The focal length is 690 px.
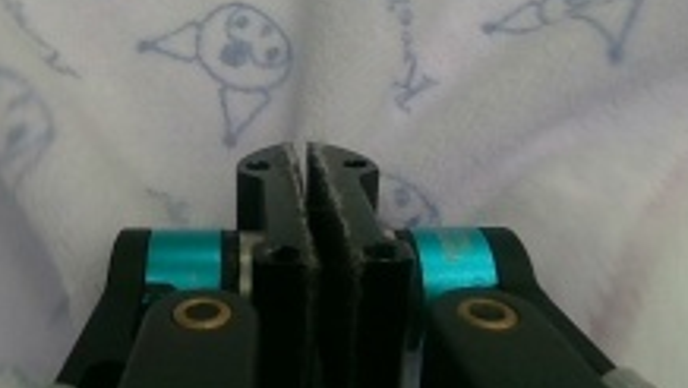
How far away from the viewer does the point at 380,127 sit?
12.5cm

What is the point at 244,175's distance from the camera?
0.093 meters

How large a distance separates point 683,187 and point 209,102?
0.275 feet

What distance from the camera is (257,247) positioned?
80 millimetres

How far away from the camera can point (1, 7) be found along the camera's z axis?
12.7 cm

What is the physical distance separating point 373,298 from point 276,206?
0.018 m

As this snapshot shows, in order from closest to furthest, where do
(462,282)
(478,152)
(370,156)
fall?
(462,282) < (370,156) < (478,152)

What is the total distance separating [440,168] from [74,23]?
7.8cm

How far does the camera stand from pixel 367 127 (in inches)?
4.89

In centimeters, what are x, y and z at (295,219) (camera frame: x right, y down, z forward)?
(-0.6, 0.3, 8.6)

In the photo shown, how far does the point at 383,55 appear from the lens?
0.441 ft

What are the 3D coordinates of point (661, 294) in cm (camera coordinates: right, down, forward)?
(5.0, 1.6, 11.9)

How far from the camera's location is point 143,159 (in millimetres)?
120

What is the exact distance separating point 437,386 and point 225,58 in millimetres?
81

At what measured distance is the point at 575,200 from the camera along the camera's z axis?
0.125m

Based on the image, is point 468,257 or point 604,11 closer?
point 468,257

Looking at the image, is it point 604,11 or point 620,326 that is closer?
point 620,326

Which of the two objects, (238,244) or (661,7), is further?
(661,7)

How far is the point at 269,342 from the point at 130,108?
63 millimetres

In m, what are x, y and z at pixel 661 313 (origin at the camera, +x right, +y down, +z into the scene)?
(0.049, 0.019, 0.118)

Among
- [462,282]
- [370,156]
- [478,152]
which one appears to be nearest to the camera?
[462,282]

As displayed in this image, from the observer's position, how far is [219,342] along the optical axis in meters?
0.065

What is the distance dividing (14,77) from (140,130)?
0.083 feet
